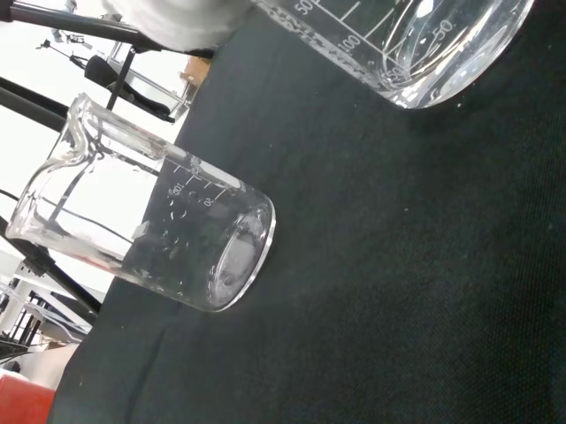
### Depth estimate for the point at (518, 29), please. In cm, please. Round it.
The point at (518, 29) sits about 16 cm away.

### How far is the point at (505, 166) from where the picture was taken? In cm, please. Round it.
The point at (505, 166) sits about 14 cm away.

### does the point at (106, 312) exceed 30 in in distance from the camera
No

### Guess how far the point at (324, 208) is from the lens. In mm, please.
About 213 mm from the camera.

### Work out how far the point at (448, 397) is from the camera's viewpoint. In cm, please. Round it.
12 cm, roughly.

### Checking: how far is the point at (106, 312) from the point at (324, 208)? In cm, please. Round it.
About 33 cm, straight-line.

